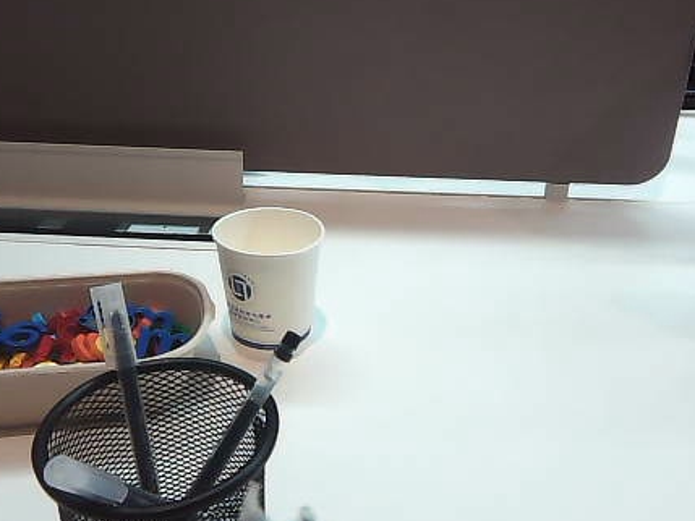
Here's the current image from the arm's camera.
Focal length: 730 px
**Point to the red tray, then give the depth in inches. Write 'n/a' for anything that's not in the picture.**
n/a

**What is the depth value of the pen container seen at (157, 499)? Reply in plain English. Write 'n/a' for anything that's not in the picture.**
The distance from the camera to the pen container seen at (157, 499) is 10.7 inches.

